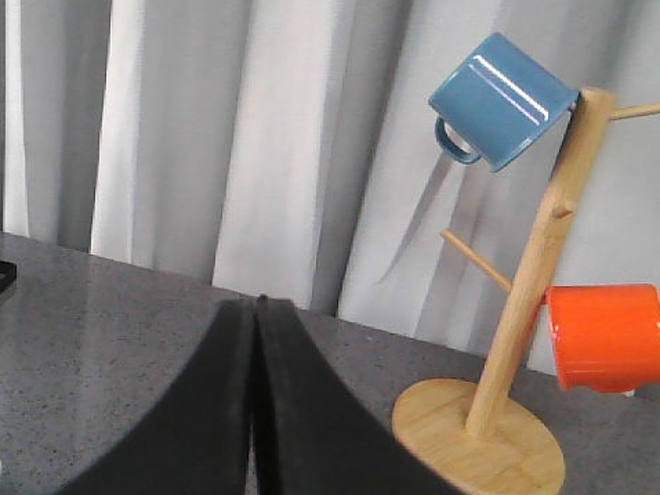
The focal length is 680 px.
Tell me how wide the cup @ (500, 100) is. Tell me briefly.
The physical width of the cup @ (500, 100) comes out to 6 centimeters.
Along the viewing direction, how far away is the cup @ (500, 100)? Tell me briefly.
The cup @ (500, 100) has a depth from the camera of 43 centimeters.
